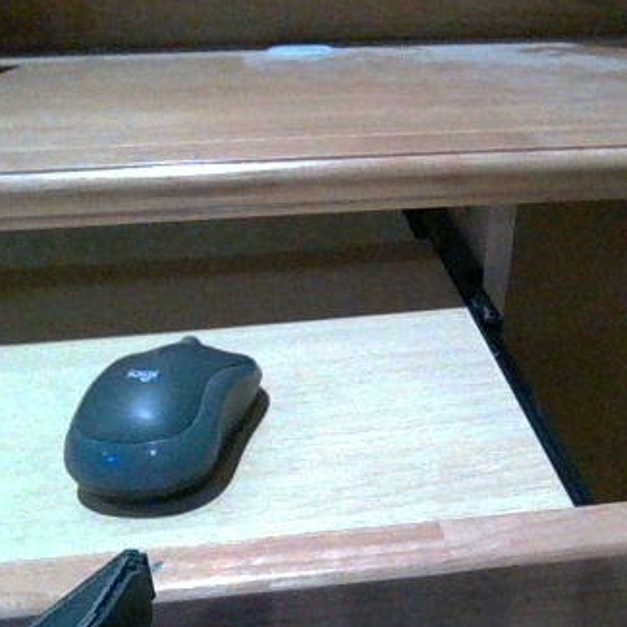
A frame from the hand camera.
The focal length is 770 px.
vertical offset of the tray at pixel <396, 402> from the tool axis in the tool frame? 9.0 cm down
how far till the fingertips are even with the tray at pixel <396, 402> 20.5 cm
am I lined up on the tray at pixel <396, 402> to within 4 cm nope
